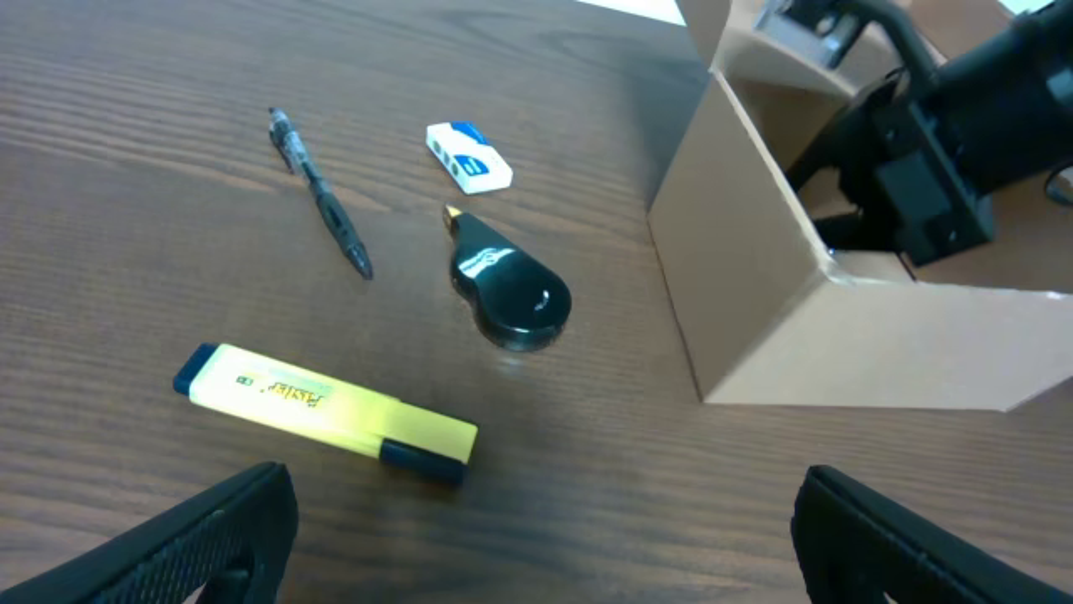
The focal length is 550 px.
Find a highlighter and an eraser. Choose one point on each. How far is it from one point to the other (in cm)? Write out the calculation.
Highlighter: at (243, 385), depth ≈ 20.6 cm
Eraser: at (475, 165), depth ≈ 31.5 cm
Difference across the image ≈ 13.4 cm
Depth difference = 31.5 − 20.6 = 10.9 cm
Distance = √(difference across the image² + depth difference²) = √(13.4² + 10.9²) = 17.3 cm
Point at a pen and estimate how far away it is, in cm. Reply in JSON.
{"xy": [280, 131], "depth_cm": 30.9}
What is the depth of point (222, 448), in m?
0.203
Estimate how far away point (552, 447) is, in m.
0.234
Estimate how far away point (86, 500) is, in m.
0.183
